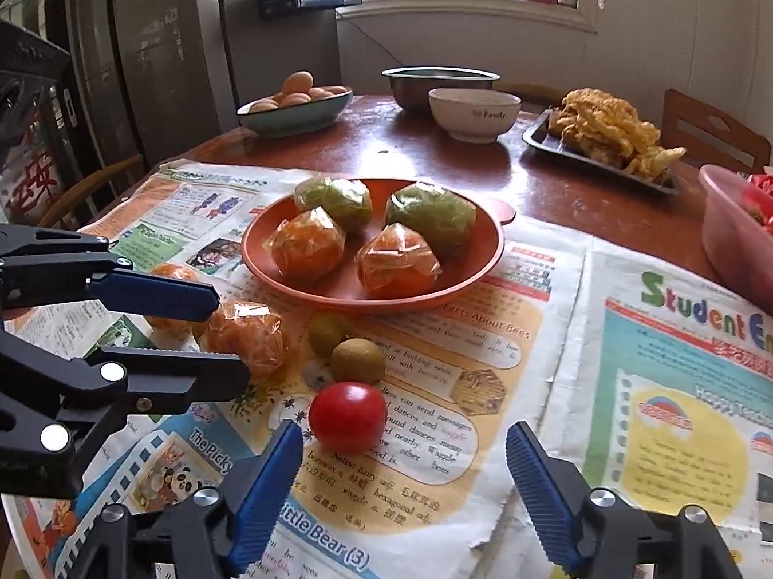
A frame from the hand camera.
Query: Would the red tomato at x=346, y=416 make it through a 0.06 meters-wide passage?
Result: Yes
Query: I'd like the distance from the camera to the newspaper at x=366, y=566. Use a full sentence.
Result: Measured from the camera, the newspaper at x=366, y=566 is 0.105 meters away.
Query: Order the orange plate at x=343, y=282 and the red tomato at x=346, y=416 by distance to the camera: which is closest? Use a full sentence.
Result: Out of the orange plate at x=343, y=282 and the red tomato at x=346, y=416, closest to the camera is the red tomato.
